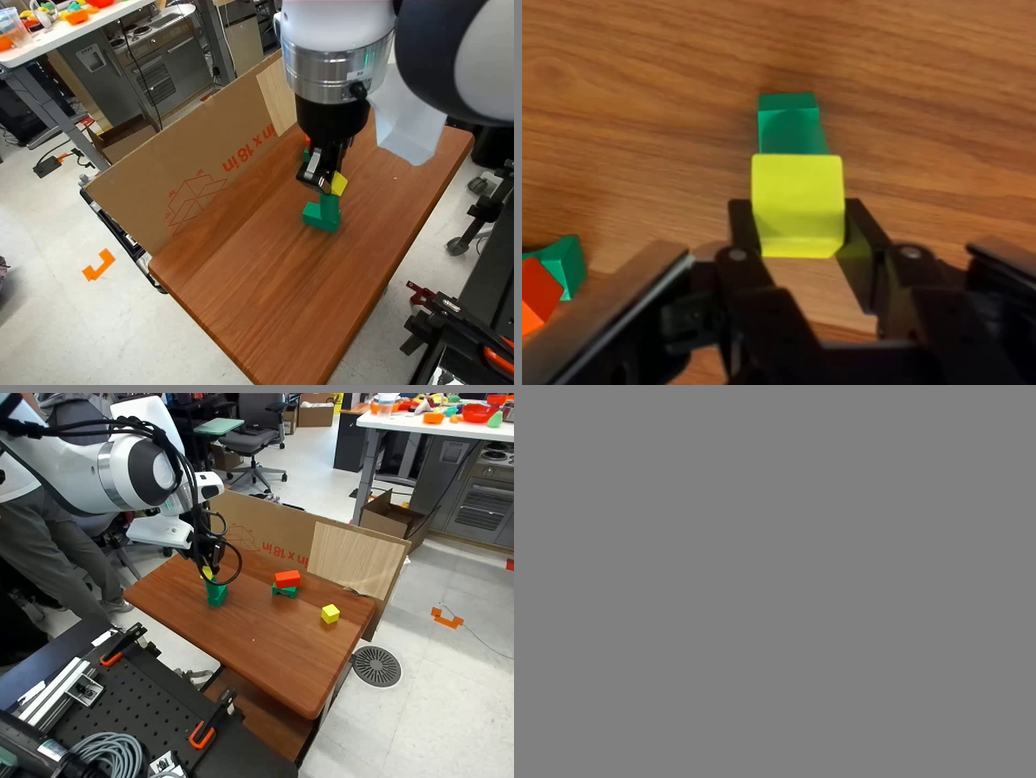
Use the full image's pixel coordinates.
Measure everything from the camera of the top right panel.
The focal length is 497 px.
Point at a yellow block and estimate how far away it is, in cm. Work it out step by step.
Pixel: (798, 204)
Opposite edges: (798, 155), (798, 257)
Apparent size = 257 − 155 = 102 px
Real size ≈ 3.4 cm
Depth = focal length × real size ÷ apparent size = 497 × 3.4 ÷ 102 = 16.6 cm
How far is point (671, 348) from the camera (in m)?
0.119
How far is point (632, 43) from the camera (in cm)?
27.2
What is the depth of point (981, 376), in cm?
7.7
